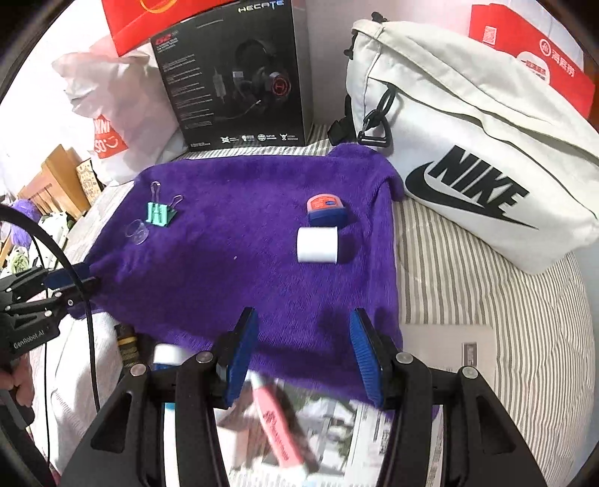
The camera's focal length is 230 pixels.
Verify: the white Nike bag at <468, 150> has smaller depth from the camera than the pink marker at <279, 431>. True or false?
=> false
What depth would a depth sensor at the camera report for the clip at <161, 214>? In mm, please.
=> It's about 233 millimetres away.
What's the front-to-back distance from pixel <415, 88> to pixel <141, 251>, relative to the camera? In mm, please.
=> Pixel <141, 251> sits 74 millimetres further back.
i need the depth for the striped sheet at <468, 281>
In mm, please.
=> Somewhere near 176 millimetres.
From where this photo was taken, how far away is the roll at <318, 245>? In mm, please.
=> Roughly 179 millimetres from the viewpoint.
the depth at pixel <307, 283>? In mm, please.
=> Maybe 185 millimetres.
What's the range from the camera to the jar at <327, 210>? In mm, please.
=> Somewhere near 199 millimetres.
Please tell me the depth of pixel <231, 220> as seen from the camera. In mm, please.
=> Around 232 millimetres.
